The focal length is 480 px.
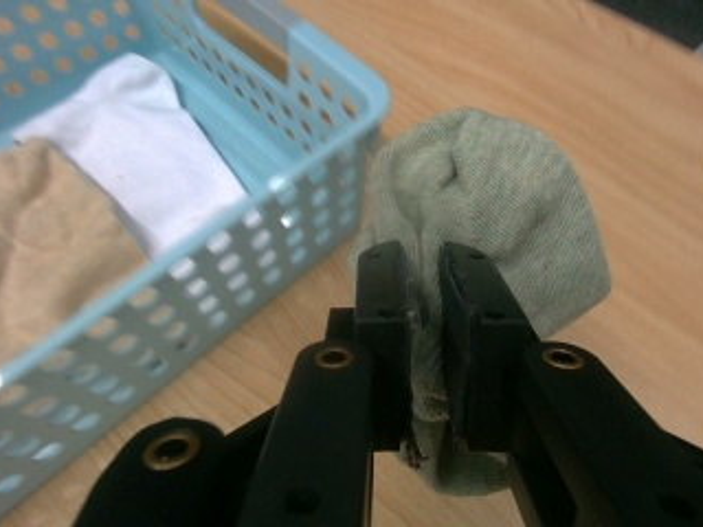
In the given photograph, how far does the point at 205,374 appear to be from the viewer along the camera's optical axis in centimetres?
21.4

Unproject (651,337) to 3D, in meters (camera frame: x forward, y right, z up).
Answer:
(0.218, 0.142, -0.035)

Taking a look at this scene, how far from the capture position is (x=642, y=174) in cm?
26.6

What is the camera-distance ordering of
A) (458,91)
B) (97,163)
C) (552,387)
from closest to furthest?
(552,387) → (97,163) → (458,91)

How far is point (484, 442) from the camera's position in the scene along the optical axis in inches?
3.06

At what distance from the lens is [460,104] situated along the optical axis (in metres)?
0.30

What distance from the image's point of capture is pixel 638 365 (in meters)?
0.21

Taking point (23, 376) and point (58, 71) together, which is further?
point (58, 71)

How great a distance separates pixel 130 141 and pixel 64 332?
15.9 centimetres

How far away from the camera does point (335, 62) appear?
19.2 centimetres

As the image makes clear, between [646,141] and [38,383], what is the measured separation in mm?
322

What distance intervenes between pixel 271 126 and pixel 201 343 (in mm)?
125

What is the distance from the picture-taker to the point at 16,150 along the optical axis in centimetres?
25.0

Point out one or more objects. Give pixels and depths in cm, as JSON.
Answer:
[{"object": "pale green sock", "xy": [491, 207], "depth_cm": 9.4}, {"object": "light blue perforated basket", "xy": [238, 273], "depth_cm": 18.9}]

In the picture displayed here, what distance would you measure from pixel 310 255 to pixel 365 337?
15.5 cm

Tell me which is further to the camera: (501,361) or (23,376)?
(23,376)

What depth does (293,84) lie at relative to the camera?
0.22m

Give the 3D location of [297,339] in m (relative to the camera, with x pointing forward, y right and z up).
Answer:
(0.221, -0.024, -0.035)
